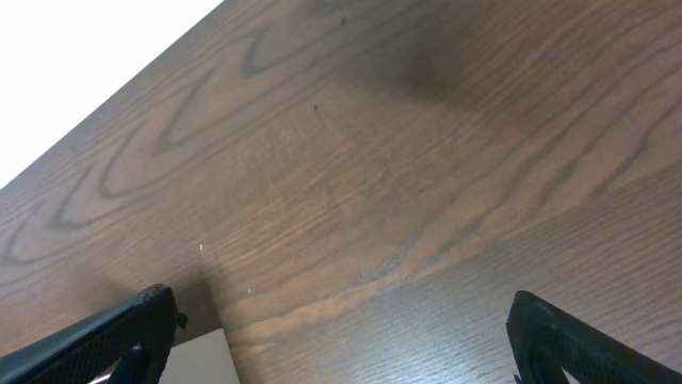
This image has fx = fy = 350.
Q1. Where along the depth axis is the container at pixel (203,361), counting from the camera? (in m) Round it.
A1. Maybe 0.30 m.

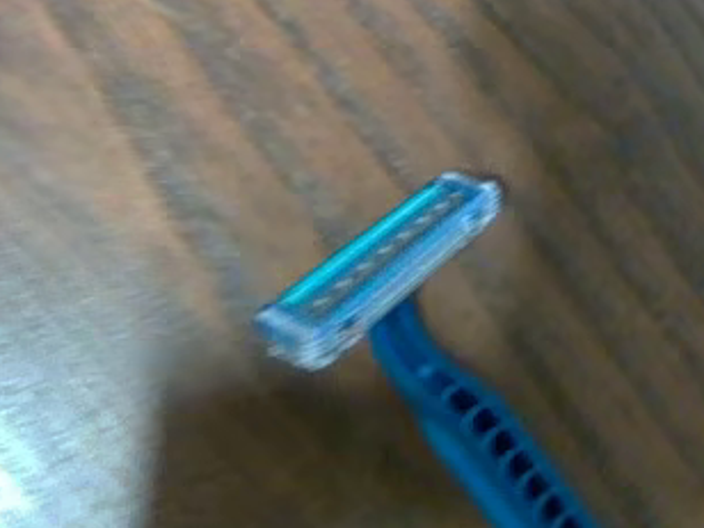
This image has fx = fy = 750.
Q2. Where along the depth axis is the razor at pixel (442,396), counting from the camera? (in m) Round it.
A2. Maybe 0.11 m.

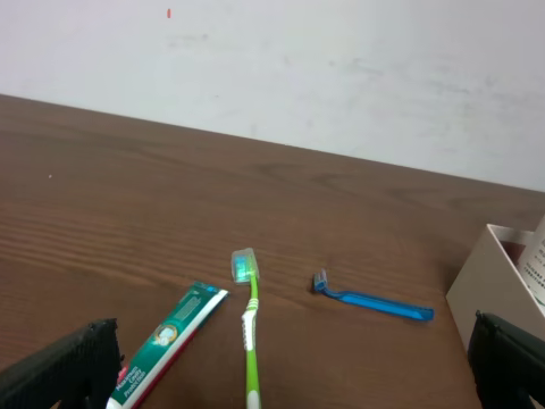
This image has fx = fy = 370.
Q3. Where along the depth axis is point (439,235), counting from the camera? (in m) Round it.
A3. Maybe 0.45 m.

